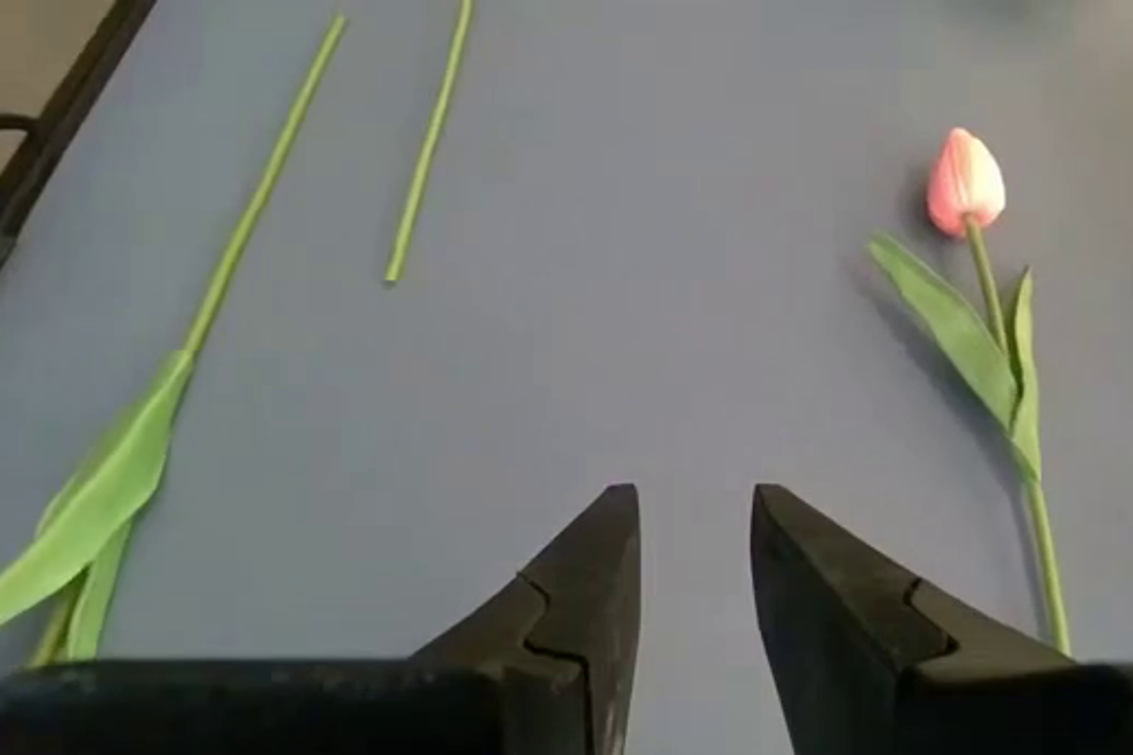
If this photo were rotated 180 degrees, would the green leaf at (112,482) end up left of centre?
=> No.
Between saying the green leaf is on the photo's right and saying it is on the photo's left, which is accurate, the second or the first?
=> The second.
